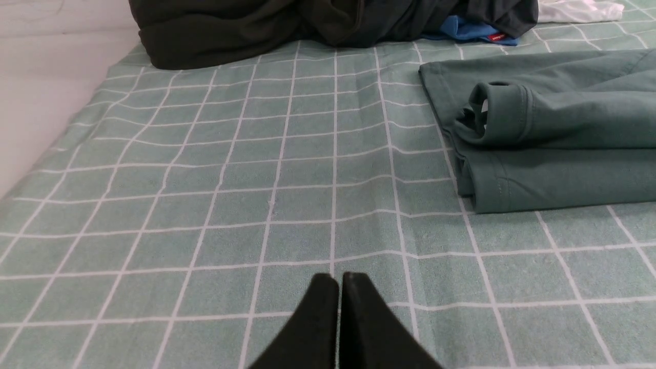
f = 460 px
camera to the surface at 16,104 longer than camera to the surface at 550,229?
Answer:
yes
Tell me how far into the scene the surface at 172,182 sits, measured from the camera. Answer in cm.
Answer:
38.4
The surface at 550,229 and the surface at 172,182: distance, in cm?
Answer:
28.8
Camera-to-surface at 328,128 range, in cm?
Answer:
42.9
Along the viewing direction, how far away is the surface at 175,291, in cm?
Answer:
29.3
The surface at 161,84 — depth, in cm?
Answer:
53.5
Can you tell how far the surface at 147,214 is from the camera, in cm?
Answer:
35.5
